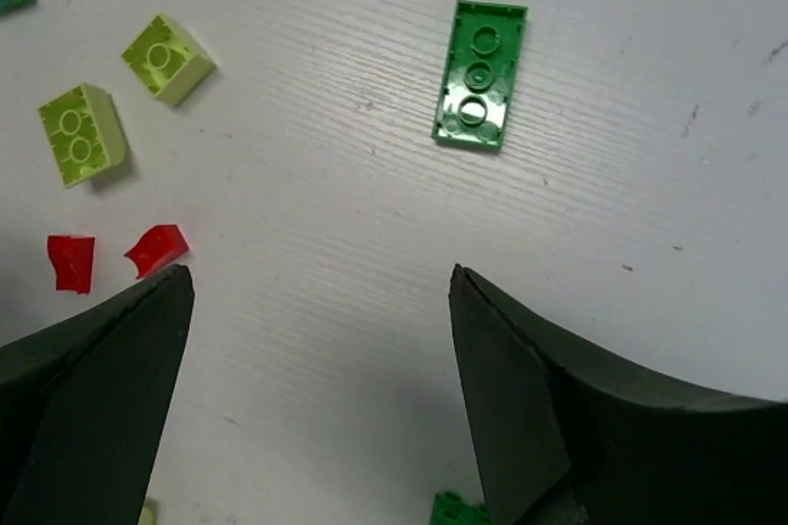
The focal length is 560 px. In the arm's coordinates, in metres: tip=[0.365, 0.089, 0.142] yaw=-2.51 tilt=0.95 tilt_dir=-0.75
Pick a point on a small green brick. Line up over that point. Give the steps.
Small green brick: at (165, 58)
Going straight down, the gripper lands at: (396, 263)
Offset right in the image ≈ -0.118 m
Offset up in the image ≈ 0.103 m
Image right, in the arm's axes = (cos(yaw), sin(yaw)) = (cos(-2.51), sin(-2.51)) = (-0.807, -0.590)
Image up, in the arm's axes = (-sin(yaw), cos(yaw)) = (0.590, -0.807)
Move = offset right × image right + offset up × image up = -0.118 × (-0.807, -0.590) + 0.103 × (0.590, -0.807) = (0.156, -0.014) m
Goal = tip + move = (0.365, 0.089) + (0.156, -0.014) = (0.521, 0.075) m
Distance to move = √(0.156² + (-0.014)²) = 0.157 m
Lined up before moving (within 0.02 m)? 0.157 ≥ 0.02, so no
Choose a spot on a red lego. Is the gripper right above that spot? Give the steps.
Red lego: at (162, 244)
Going straight down, the gripper lands at: (396, 263)
Offset right in the image ≈ -0.121 m
Offset up in the image ≈ 0.008 m
Image right, in the arm's axes = (cos(yaw), sin(yaw)) = (cos(-2.51), sin(-2.51)) = (-0.807, -0.590)
Image up, in the arm's axes = (-sin(yaw), cos(yaw)) = (0.590, -0.807)
Move = offset right × image right + offset up × image up = -0.121 × (-0.807, -0.590) + 0.008 × (0.590, -0.807) = (0.102, 0.065) m
Goal = tip + move = (0.365, 0.089) + (0.102, 0.065) = (0.467, 0.154) m
Distance to move = √(0.102² + 0.065²) = 0.121 m
Lined up (within 0.02 m)? 0.121 ≥ 0.02, so no
